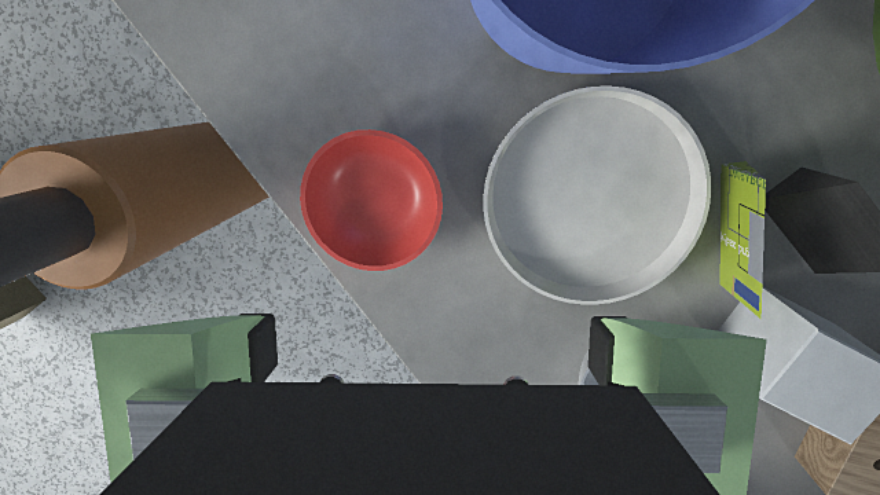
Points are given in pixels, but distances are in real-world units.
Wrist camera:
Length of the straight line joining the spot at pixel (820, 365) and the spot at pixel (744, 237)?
7.1 cm
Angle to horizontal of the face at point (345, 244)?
57°
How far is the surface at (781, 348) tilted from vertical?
0°
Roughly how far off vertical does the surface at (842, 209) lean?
31°
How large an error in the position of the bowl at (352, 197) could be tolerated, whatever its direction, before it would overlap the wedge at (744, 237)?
15.5 cm
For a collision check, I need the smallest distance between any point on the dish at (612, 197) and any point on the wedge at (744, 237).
1.3 cm
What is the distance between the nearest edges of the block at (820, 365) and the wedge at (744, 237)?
0.5 cm
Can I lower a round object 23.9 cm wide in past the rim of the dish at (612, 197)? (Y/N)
N
